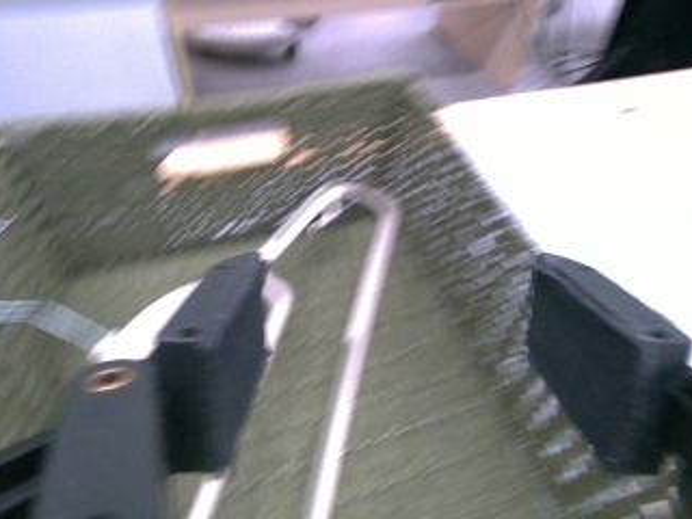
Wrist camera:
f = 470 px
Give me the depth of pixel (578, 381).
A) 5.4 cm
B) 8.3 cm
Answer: B
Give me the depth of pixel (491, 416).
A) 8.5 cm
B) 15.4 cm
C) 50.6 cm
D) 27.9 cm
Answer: D
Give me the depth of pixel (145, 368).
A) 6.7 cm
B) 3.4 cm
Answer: A
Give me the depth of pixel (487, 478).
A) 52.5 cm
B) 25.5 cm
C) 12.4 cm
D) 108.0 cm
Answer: B
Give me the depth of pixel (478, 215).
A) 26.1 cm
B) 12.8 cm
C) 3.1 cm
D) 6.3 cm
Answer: A
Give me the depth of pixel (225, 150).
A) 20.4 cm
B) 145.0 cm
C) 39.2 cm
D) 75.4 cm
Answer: C
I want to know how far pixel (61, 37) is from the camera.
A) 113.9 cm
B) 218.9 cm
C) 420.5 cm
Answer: A
